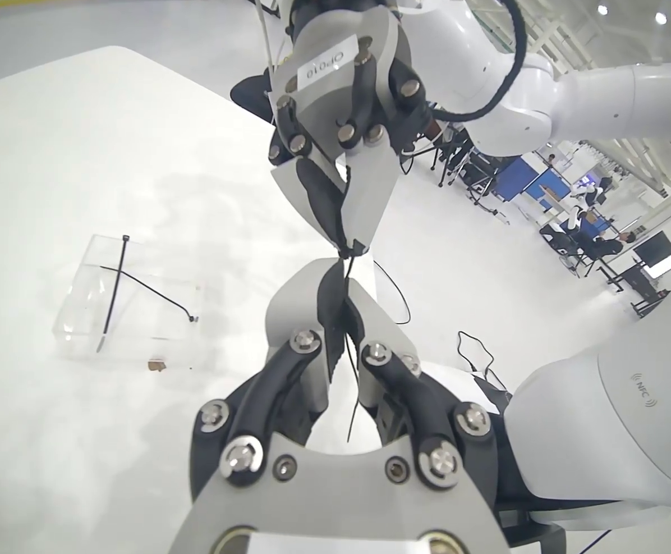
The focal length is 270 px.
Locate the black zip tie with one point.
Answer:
[354, 410]

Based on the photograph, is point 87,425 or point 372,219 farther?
point 87,425

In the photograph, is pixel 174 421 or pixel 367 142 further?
pixel 174 421

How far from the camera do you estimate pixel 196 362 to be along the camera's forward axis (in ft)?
0.783

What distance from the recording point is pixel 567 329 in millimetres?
2566

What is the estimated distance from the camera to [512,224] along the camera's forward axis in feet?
12.682

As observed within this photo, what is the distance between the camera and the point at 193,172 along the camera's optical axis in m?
0.386

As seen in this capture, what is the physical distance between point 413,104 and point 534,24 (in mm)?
6229

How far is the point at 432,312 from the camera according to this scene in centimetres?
175.5

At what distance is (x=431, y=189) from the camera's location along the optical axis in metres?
3.106

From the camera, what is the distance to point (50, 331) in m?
0.196

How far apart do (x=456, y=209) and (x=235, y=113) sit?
3045mm

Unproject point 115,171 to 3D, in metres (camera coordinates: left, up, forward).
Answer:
(0.270, 0.129, 0.317)

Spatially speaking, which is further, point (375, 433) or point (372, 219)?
point (375, 433)

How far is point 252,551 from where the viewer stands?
4.6 cm

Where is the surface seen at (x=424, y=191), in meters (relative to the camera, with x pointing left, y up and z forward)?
(-0.982, 0.942, 2.964)

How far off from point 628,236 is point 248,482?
6.104 metres

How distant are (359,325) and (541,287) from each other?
3.665 meters

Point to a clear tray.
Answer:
[62, 322]
